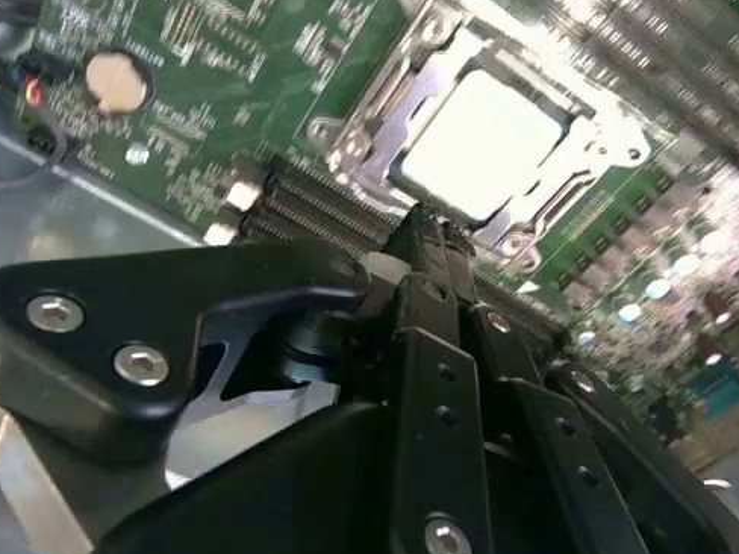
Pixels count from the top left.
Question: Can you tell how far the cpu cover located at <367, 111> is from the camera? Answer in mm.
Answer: The depth is 200 millimeters.

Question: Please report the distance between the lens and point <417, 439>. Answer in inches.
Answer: The depth is 2.9 inches.

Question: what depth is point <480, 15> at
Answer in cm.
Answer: It's about 18.3 centimeters away.

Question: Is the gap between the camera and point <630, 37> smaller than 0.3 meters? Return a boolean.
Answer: True

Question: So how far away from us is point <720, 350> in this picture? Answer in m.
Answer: I'd estimate 0.244 meters.

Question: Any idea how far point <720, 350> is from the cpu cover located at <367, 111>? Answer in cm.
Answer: I'd say 17.5 centimeters.

